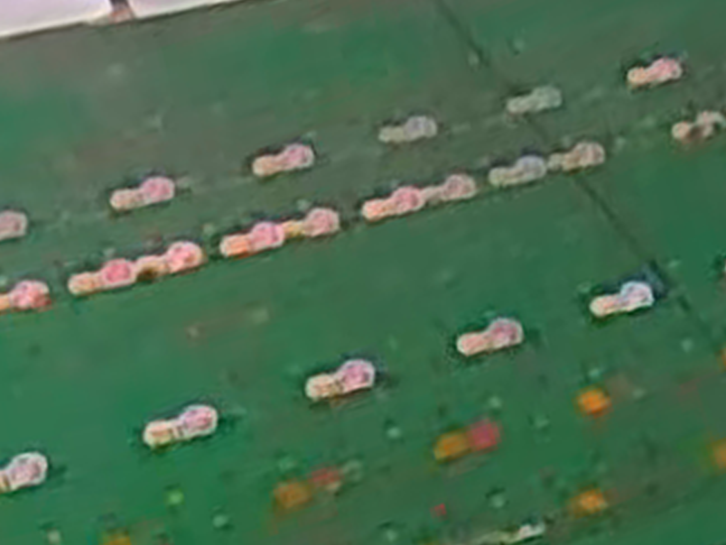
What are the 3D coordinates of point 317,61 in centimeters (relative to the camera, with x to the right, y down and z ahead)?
(-2.6, -11.6, 91.9)

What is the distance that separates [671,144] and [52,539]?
0.412 m

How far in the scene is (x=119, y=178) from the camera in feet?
2.742

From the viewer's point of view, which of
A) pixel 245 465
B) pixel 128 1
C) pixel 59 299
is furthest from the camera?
pixel 128 1

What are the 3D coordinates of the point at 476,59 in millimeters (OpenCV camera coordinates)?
(64, -120, 941)

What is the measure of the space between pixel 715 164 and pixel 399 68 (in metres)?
0.180

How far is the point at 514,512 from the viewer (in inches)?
27.22

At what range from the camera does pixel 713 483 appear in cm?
71.3

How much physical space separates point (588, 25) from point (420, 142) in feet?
0.527

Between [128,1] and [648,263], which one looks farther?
[128,1]

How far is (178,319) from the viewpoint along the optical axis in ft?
2.510

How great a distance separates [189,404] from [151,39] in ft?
0.911

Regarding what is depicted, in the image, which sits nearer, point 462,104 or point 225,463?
point 225,463

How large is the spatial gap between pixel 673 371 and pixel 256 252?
0.207 m

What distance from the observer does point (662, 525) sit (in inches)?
27.30

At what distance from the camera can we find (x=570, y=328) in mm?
780

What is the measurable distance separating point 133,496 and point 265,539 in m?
0.059

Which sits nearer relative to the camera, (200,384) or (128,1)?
(200,384)

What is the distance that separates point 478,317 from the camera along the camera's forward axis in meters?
0.782

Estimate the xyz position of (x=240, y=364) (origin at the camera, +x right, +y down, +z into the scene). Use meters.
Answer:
(-0.055, 0.042, 0.743)

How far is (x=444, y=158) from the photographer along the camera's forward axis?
2.844ft

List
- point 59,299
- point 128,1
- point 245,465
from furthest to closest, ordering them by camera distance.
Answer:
point 128,1, point 59,299, point 245,465

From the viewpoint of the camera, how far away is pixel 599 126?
35.49 inches
